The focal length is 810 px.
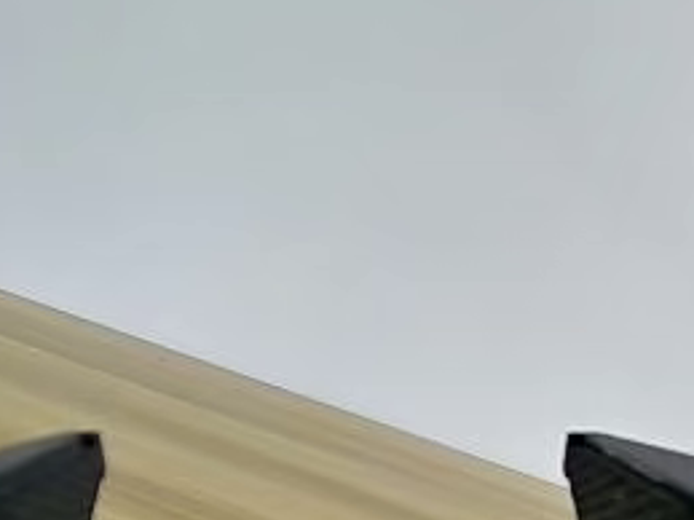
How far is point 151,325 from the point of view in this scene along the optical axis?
64.7 centimetres

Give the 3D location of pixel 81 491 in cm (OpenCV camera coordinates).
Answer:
(-3.0, 2.6, 8.7)

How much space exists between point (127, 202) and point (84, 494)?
57.4 centimetres

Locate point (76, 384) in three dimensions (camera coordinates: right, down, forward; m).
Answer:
(-0.189, 0.086, 0.548)

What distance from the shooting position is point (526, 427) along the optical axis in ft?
2.022

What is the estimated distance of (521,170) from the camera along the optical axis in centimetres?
60.0

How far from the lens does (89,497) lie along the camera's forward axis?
0.091m

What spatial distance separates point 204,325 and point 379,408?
0.501ft

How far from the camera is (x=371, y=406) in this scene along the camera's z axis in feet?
2.072

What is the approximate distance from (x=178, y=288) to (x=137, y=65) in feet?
0.551

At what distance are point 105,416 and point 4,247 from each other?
21.8 cm

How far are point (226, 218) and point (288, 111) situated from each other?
0.091 m

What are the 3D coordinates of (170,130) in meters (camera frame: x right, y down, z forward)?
(-0.135, -0.098, 0.630)

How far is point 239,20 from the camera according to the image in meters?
0.614

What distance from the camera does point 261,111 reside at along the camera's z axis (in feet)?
2.032

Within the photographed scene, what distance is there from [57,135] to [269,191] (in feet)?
0.576

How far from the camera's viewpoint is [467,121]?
0.601 meters

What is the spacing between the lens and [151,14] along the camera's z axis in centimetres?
62.1
